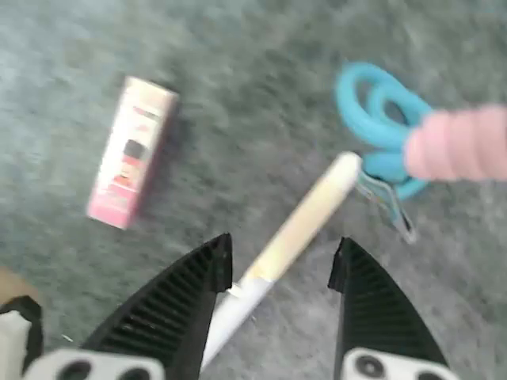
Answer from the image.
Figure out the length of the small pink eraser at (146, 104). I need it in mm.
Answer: 58 millimeters
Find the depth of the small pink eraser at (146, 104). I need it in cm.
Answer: 13.4 centimeters
